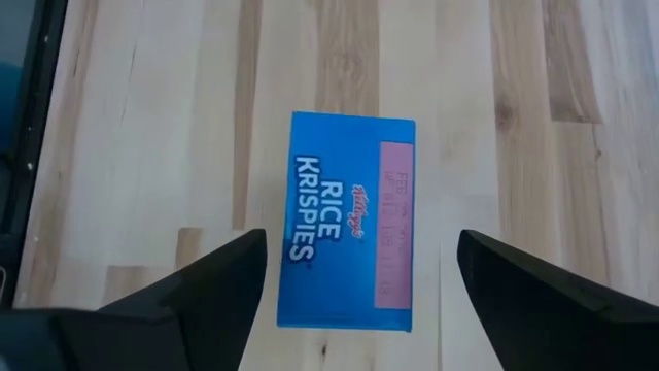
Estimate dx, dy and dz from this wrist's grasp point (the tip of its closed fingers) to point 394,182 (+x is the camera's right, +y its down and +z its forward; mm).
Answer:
(11, -20, 3)

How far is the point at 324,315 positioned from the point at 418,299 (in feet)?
0.456

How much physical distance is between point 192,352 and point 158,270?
18.1 cm

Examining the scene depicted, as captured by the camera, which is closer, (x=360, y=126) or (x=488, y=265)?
(x=488, y=265)

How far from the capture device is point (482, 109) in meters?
0.249

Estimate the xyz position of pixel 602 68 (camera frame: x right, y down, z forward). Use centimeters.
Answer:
(21.5, -9.5, 25.9)

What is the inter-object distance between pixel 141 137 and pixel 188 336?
212mm

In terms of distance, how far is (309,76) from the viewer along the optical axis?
0.246 meters

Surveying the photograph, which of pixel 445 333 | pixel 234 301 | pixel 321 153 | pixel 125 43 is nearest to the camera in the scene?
pixel 234 301

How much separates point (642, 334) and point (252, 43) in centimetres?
26.0

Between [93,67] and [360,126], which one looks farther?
[93,67]

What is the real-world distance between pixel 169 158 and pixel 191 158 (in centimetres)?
1.5

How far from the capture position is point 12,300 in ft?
0.684

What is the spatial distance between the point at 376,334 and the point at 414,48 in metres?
0.210

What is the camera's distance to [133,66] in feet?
0.789

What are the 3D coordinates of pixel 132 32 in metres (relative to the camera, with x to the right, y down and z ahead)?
(-0.149, -0.117, 0.245)

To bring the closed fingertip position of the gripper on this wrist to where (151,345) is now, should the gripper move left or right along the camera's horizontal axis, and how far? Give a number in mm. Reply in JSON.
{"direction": "left", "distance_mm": 38}

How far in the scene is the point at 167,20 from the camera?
24.8 cm

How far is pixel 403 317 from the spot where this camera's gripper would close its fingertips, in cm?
2.6

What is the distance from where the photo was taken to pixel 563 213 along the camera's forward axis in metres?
0.238

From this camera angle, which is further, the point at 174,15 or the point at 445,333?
the point at 174,15

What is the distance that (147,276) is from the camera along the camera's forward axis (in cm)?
21.6

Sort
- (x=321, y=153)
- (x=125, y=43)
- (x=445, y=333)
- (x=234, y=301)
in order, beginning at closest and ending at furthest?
(x=234, y=301) → (x=321, y=153) → (x=445, y=333) → (x=125, y=43)

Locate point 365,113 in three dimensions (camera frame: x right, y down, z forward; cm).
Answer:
(2.5, -5.5, 24.4)

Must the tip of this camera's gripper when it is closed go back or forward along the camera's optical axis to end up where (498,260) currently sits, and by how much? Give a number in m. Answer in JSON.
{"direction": "back", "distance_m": 0.026}

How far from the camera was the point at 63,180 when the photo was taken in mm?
224

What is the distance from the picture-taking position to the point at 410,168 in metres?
0.113
